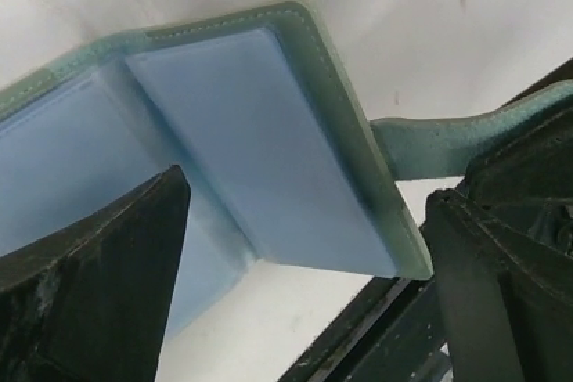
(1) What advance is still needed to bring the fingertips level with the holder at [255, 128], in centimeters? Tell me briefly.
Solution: About 2.0 centimetres, forward only.
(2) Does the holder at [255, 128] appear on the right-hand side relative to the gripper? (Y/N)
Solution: N
